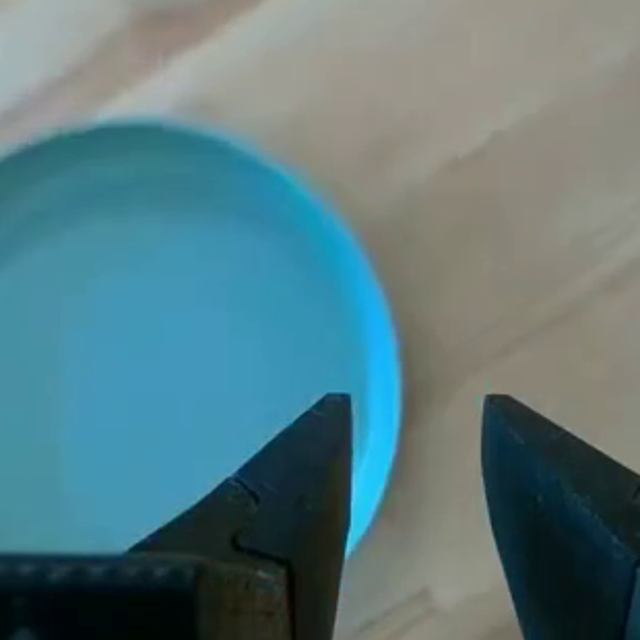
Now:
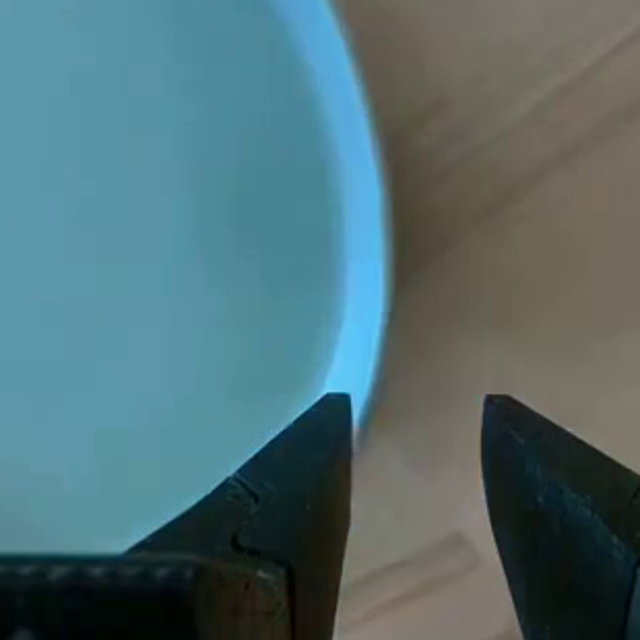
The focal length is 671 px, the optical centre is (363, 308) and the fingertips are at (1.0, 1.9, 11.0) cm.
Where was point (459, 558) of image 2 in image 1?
[424, 607]
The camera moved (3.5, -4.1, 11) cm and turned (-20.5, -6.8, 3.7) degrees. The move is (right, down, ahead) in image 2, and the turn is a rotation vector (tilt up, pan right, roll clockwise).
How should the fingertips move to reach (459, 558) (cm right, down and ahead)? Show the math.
In image 1: (424, 607)
Lens distortion: small
Corrected for the turn = (424, 607) rotated by (20.5, 6.8, -3.7) degrees = (508, 345)
Parallax in y = 345 - 558 = -213 px
Pixels from centre = 345 - 308 = 37 px
Depth = (focal length × move down - pixels from centre × move ahead) / parallax = (671 × (-4.1) - 37 × 11) / (-213) = (-2751.1 - 407) / (-213) = -3158.1 / (-213) = 14.8 cm
Right of the camera = (x - centre x) × depth / focal length = (459 - 363) × 14.8 / 671 = 2.1 cm
Down from the camera = (y - centre y) × depth / focal length = (558 - 308) × 14.8 / 671 = 5.5 cm
From the fingertips = (right, down, depth) - fingertips = (2.1, 5.5, 14.8) - (1.0, 1.9, 11.0) = (1.1, 3.6, 3.8) cm
Between the fingers? no
